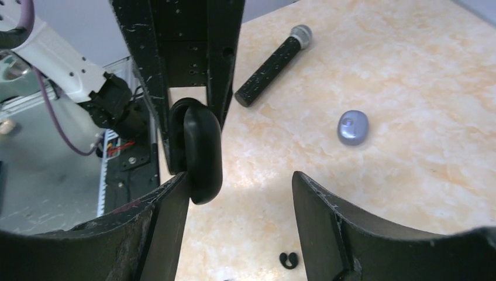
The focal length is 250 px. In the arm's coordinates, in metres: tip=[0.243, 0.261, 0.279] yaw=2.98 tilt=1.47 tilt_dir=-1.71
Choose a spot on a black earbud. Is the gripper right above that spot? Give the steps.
Black earbud: pixel (283, 257)
Going straight down, the gripper lands at: (284, 256)
Gap right in the image ~ -0.002 m
Gap up in the image ~ 0.000 m
Image right, in the arm's axes = (cos(yaw), sin(yaw)) = (cos(2.98), sin(2.98)) = (-0.987, 0.161)
Image up, in the arm's axes = (-sin(yaw), cos(yaw)) = (-0.161, -0.987)
Move = gap right * image right + gap up * image up = -0.002 * (-0.987, 0.161) + 0.000 * (-0.161, -0.987) = (0.002, 0.000) m
New position = tip + move = (0.243, 0.261) + (0.002, 0.000) = (0.245, 0.261) m
Length of the move = sqrt(0.002**2 + 0.000**2) = 0.002 m
Lined up (within 0.02 m)? 0.002 < 0.02, so yes
